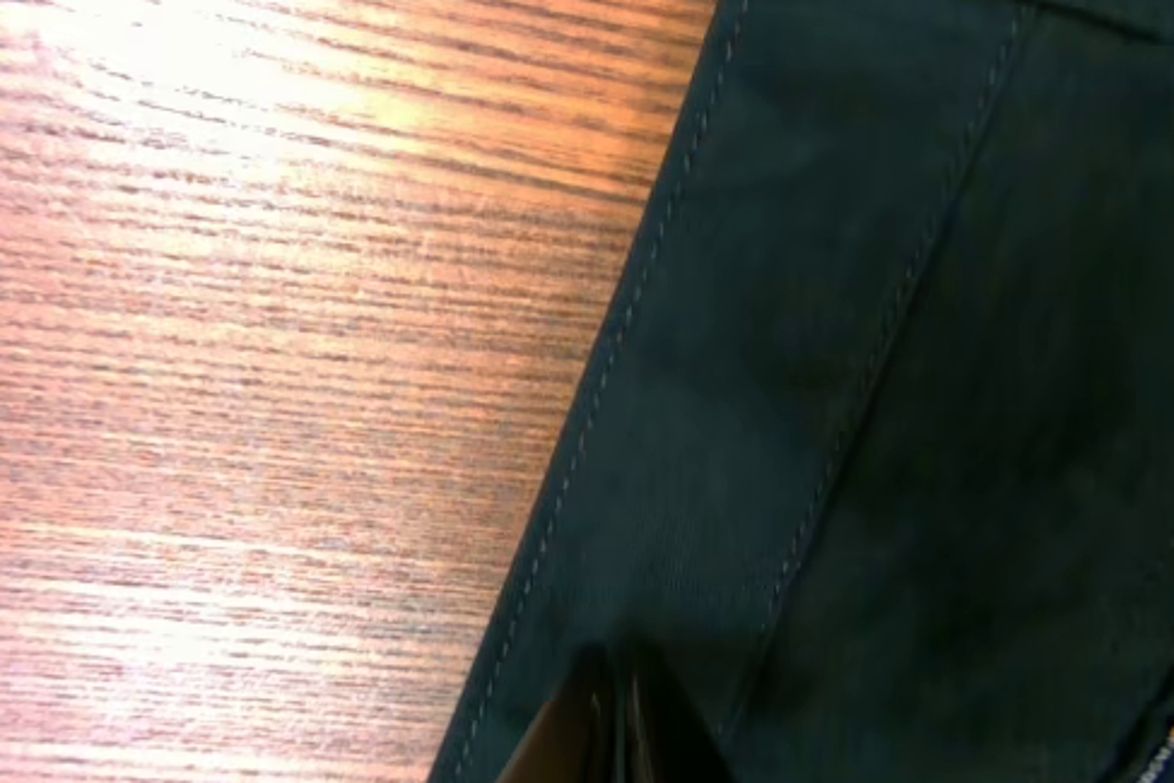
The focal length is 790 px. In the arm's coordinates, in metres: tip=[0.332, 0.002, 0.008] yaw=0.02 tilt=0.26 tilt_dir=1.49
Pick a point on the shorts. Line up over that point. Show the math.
Shorts: pixel (1013, 403)
Where the gripper would land: (618, 612)
Offset right in the image ≈ 0.056 m
Offset up in the image ≈ 0.031 m
Image right, in the arm's axes = (cos(yaw), sin(yaw)) = (cos(0.02), sin(0.02)) = (1.000, 0.020)
Image up, in the arm's axes = (-sin(yaw), cos(yaw)) = (-0.020, 1.000)
Move = offset right × image right + offset up × image up = 0.056 × (1.000, 0.020) + 0.031 × (-0.020, 1.000) = (0.055, 0.032) m
Target = tip + move = (0.332, 0.002) + (0.055, 0.032) = (0.387, 0.034) m
Distance to move = √(0.055² + 0.032²) = 0.064 m
Lined up already (within 0.02 m)? 0.064 ≥ 0.02, so no
